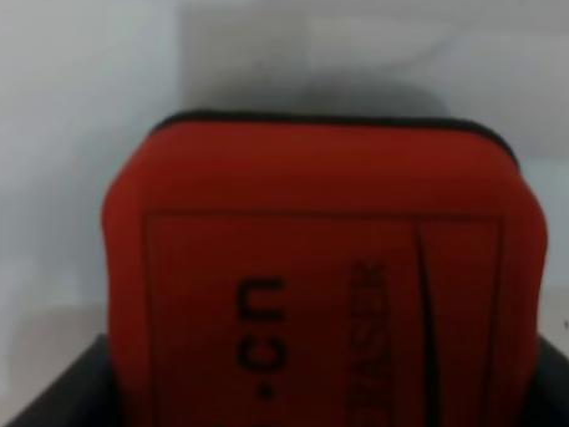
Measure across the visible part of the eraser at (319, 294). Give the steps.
Physical size ≈ 5.8 cm
Edges: (110, 294), (538, 294)
Size in pixels = 538 - 110 = 428 px
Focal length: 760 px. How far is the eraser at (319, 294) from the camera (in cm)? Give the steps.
Distance = focal length · physical size / size in pixels = 760 · 5.8 / 428 = 10.3 cm
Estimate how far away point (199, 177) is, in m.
0.100
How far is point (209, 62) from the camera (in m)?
0.137
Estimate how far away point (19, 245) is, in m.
0.142
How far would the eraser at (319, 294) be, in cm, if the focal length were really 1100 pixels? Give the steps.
Distance = focal length · physical size / size in pixels = 1100 · 5.8 / 428 = 14.9 cm
